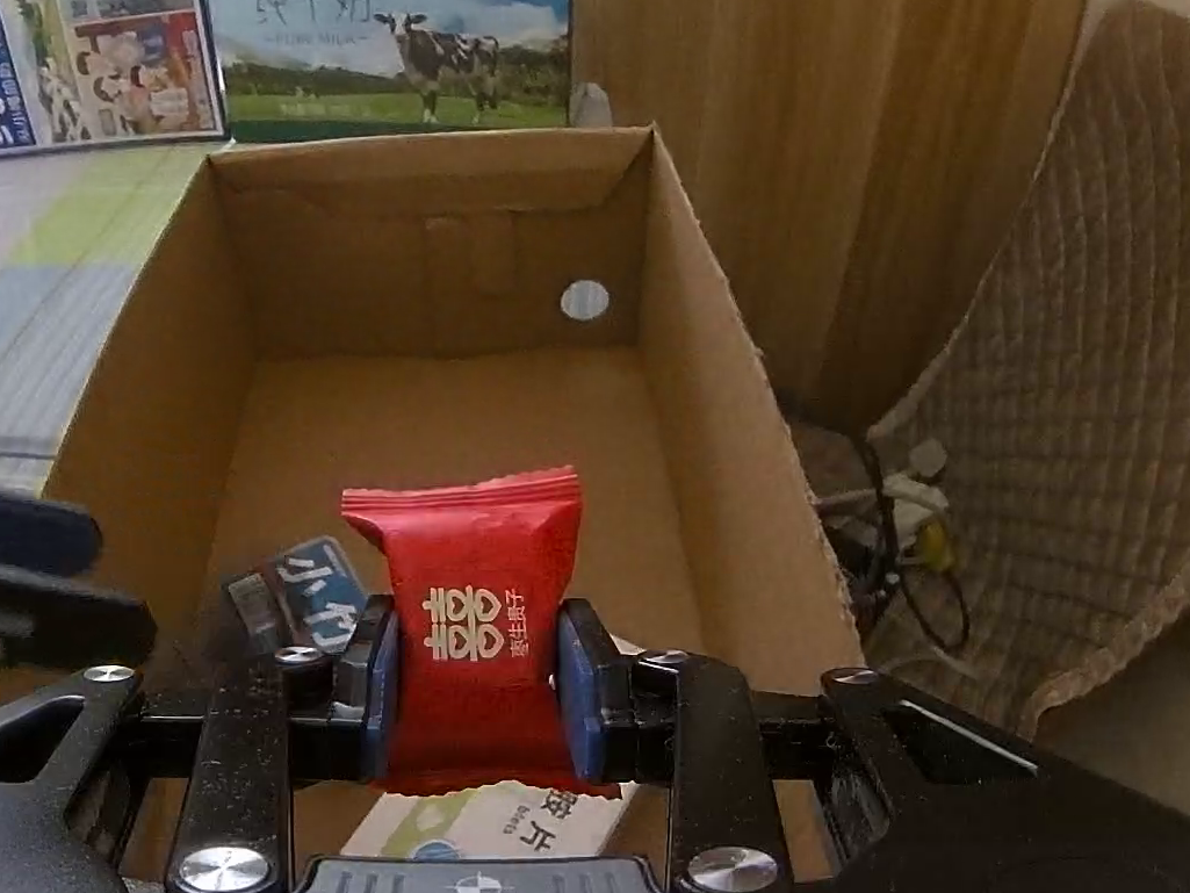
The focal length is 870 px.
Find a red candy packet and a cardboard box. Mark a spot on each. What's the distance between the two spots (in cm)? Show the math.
Red candy packet: pixel (482, 559), depth ≈ 13.5 cm
Cardboard box: pixel (360, 13), depth ≈ 56.8 cm
Offset across the image ≈ 31.6 cm
Depth offset = 56.8 - 13.5 = 43.3 cm
Distance = √(offset across the image² + depth offset²) = √(31.6² + 43.3²) = 53.6 cm
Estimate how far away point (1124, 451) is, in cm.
50.5
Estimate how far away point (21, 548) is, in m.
0.16
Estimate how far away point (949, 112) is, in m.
0.70
